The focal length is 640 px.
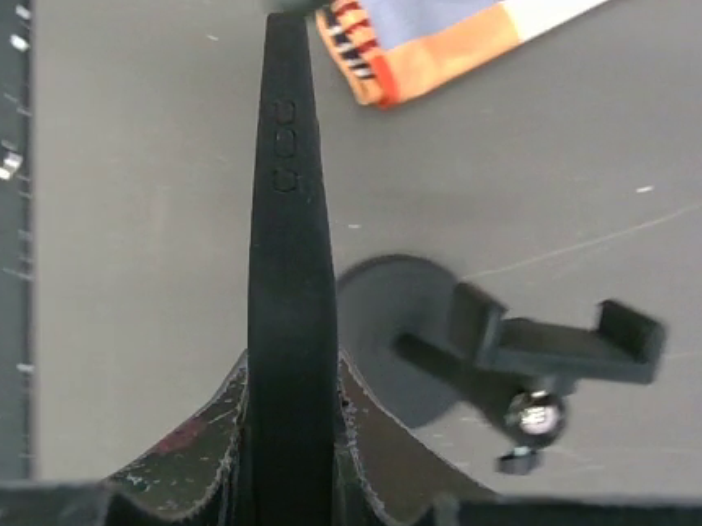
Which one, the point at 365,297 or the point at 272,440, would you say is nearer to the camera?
the point at 272,440

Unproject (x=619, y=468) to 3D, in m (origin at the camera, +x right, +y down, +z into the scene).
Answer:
(0.191, 0.146, 0.460)

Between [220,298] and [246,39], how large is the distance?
0.517 feet

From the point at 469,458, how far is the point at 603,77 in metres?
0.274

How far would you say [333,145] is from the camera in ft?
1.312

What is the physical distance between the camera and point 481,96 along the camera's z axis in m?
0.424

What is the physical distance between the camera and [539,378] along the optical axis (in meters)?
0.235

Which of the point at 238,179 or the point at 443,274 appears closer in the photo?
the point at 238,179

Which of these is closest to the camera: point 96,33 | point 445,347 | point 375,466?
point 375,466

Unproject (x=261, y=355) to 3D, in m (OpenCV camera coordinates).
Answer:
(-0.014, 0.014, 0.097)

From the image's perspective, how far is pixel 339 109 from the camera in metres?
0.400

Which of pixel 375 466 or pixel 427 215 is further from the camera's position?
pixel 427 215

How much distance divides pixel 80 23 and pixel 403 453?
35.7 cm

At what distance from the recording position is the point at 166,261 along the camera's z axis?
0.378m

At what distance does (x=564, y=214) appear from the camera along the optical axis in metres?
0.442

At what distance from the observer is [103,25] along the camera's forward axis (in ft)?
1.194

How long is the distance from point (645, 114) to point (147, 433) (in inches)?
15.55

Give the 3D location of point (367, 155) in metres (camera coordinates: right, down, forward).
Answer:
(0.010, -0.068, 0.406)

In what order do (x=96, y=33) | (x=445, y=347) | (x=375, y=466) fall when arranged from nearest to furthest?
(x=375, y=466) < (x=96, y=33) < (x=445, y=347)

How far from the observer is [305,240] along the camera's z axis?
0.352ft

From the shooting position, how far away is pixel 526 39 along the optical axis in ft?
1.394

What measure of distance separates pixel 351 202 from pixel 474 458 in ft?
0.627

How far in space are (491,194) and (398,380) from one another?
137 millimetres
